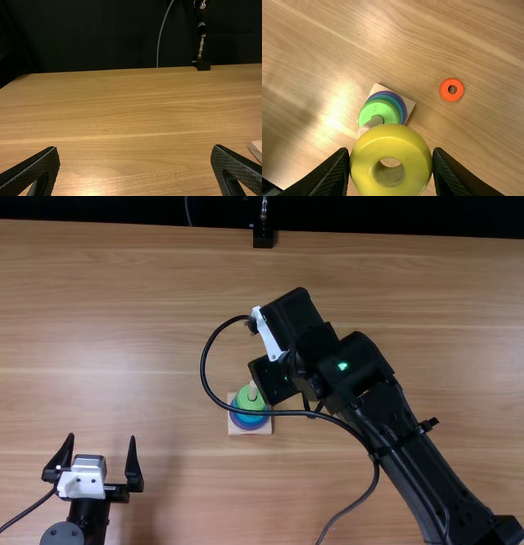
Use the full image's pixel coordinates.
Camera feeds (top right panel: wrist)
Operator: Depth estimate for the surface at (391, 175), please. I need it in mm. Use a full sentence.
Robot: Seen from the camera, the surface at (391, 175) lies at a depth of 98 millimetres.
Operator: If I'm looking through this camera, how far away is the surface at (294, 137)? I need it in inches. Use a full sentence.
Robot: Relative to the camera, the surface at (294, 137) sits at a depth of 13 inches.
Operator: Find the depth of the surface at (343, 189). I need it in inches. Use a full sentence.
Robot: The distance between the lens and the surface at (343, 189) is 3 inches.
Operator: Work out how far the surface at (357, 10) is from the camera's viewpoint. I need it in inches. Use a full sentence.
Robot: The z-distance from the camera to the surface at (357, 10) is 12 inches.
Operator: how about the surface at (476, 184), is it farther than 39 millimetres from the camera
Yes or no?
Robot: yes
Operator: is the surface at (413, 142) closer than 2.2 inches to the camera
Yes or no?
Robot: no
